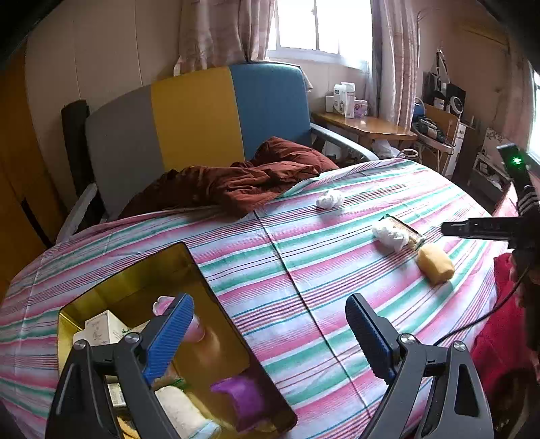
What's the range from the camera to the pink cup seen at column 195, row 329? Round it. Tell me briefly.
It's about 22 centimeters away.
Given the white box seen at column 101, row 329 and the snack packet seen at column 403, row 231, return the one closer to the camera. Tell me briefly.
I'd say the white box.
Is the yellow sponge seen at column 435, row 263 further away from the camera than the brown cloth seen at column 237, row 182? Yes or no?
No.
depth of the gold tin seen at column 175, row 260
Round it. Tell me briefly.
I'd estimate 30 centimeters.
Find the depth of the wooden side table seen at column 367, row 127. Round it. Tell me briefly.
About 94 centimeters from the camera.
